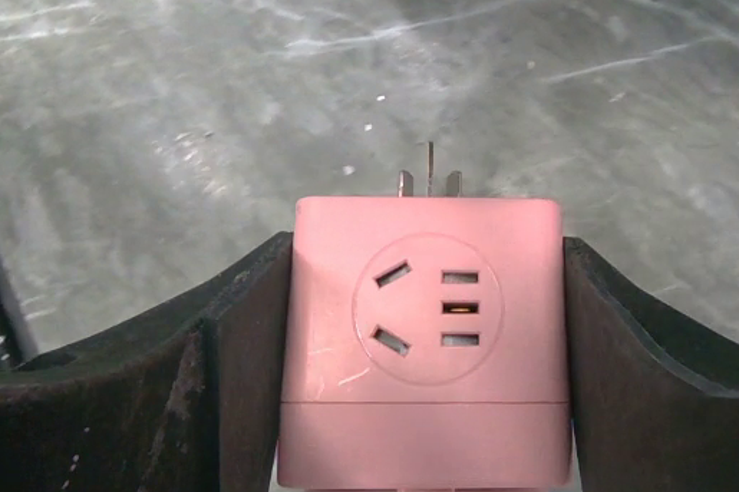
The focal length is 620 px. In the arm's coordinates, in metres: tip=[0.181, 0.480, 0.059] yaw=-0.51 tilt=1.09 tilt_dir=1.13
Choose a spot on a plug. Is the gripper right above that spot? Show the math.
Plug: pixel (425, 347)
Going straight down, the gripper lands at: (432, 250)
Offset right in the image ≈ 0.005 m
Offset up in the image ≈ -0.020 m
Image right, in the arm's axes = (cos(yaw), sin(yaw)) = (cos(-0.51), sin(-0.51)) = (0.873, -0.488)
Image up, in the arm's axes = (-sin(yaw), cos(yaw)) = (0.488, 0.873)
Move = offset right × image right + offset up × image up = 0.005 × (0.873, -0.488) + (-0.020) × (0.488, 0.873) = (-0.005, -0.020) m
New position = tip + move = (0.181, 0.480) + (-0.005, -0.020) = (0.176, 0.460) m
Length of the move = √((-0.005)² + (-0.020)²) = 0.021 m
Lined up (within 0.02 m)? 0.021 ≥ 0.02, so no
